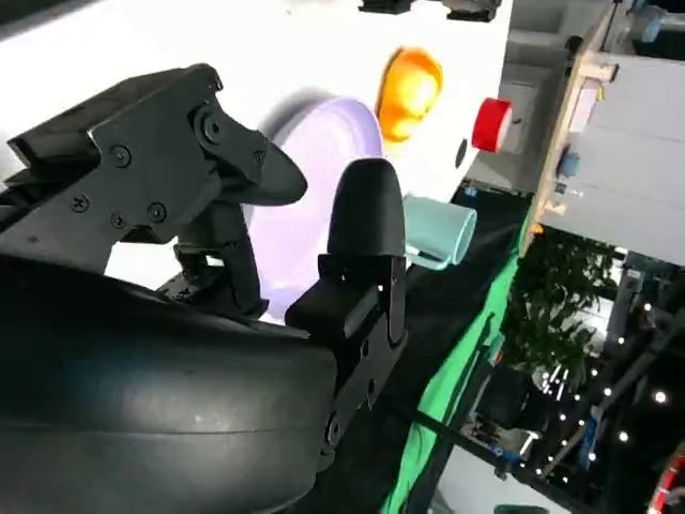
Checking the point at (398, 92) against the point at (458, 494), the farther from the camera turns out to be the point at (458, 494).
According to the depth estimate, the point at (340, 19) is 321 millimeters from the camera.
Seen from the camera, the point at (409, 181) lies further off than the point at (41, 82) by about 405 millimeters.
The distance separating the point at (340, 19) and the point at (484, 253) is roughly 906 millimeters.
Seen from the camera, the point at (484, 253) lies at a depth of 1126 millimeters.
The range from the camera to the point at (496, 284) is 1110 millimeters.
